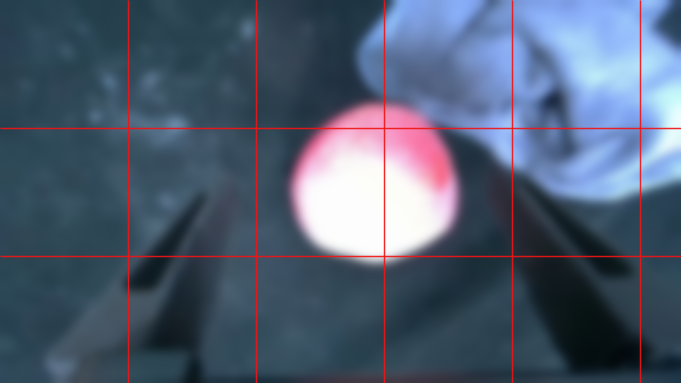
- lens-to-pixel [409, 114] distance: 133 mm.
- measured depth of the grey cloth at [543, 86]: 130 mm.
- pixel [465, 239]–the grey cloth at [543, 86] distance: 102 mm.
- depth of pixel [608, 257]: 77 mm.
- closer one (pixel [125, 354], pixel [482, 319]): Pixel [125, 354].
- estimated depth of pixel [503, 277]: 220 mm.
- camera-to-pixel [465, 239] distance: 205 mm.
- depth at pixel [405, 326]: 213 mm.
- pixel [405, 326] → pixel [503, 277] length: 71 mm.
